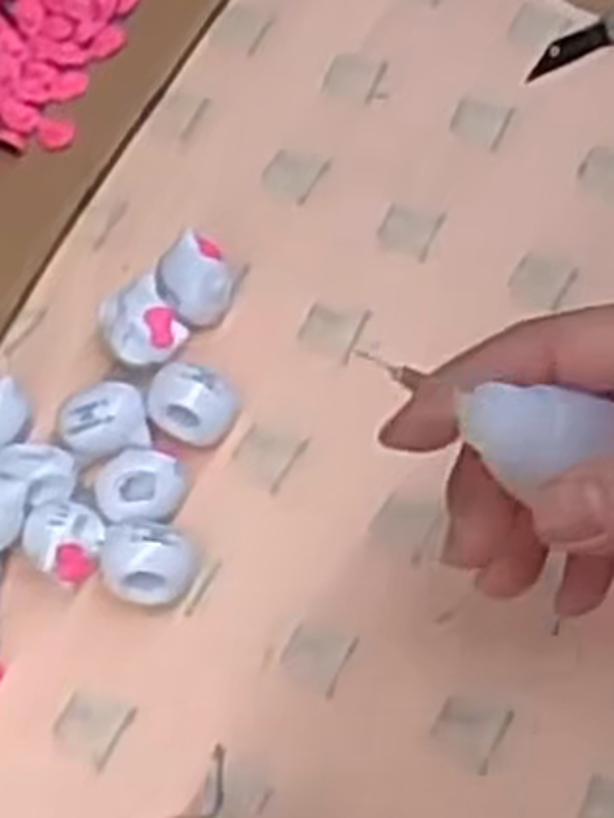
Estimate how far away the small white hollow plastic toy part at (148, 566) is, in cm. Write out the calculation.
Opposite edges: (98, 566), (198, 566)
True size ≈ 2.8 cm
Size in pixels = 198 - 98 = 100 px
Focal length ≈ 1510 px
Distance from the camera = focal length * true size / size in pixels = 1510 * 2.8 / 100 = 42.3 cm
